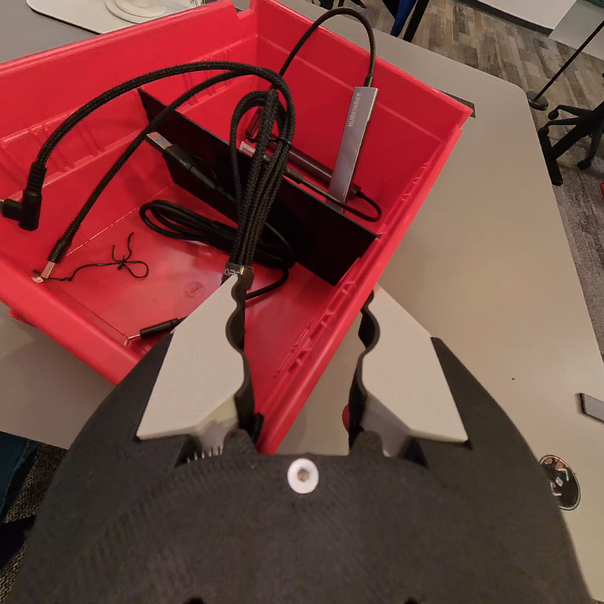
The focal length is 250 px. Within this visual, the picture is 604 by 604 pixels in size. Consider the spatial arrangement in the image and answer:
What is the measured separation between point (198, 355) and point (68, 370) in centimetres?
14.8

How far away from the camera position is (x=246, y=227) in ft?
0.452

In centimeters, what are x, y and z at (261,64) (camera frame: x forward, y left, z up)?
(24.2, 3.8, 22.6)

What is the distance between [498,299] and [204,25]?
35.1 centimetres

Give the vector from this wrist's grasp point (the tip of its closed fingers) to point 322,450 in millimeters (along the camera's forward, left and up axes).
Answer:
(20, -14, -116)

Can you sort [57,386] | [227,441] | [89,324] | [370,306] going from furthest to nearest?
[57,386]
[89,324]
[370,306]
[227,441]

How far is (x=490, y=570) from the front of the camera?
0.039 m

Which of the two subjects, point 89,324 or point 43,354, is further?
point 43,354

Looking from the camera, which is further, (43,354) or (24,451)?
(24,451)

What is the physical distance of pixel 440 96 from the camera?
0.196 m

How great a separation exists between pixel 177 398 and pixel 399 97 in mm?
266

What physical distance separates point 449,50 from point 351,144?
10.935ft

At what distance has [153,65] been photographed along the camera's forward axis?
17.6cm

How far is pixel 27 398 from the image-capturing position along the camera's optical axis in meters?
0.155

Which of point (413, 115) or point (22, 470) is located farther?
point (22, 470)

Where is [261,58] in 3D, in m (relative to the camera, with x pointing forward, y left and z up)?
(0.239, 0.038, 0.229)

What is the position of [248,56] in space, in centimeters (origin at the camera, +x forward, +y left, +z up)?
(23.2, 4.9, 22.5)

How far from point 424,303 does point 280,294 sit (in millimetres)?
139

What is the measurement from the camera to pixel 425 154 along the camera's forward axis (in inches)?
8.72

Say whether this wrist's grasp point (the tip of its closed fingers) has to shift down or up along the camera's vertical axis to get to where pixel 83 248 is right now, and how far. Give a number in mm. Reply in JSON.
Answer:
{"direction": "up", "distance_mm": 26}

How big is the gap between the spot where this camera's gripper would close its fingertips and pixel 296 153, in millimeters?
178

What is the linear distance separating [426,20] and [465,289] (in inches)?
147.89

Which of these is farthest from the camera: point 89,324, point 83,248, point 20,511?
point 20,511

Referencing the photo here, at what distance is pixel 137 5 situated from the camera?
34.7cm

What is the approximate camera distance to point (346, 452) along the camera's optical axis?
0.573 ft

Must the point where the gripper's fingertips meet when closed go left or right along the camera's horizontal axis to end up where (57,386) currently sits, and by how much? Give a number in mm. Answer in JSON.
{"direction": "left", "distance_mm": 155}

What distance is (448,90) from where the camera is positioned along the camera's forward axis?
1.440 ft
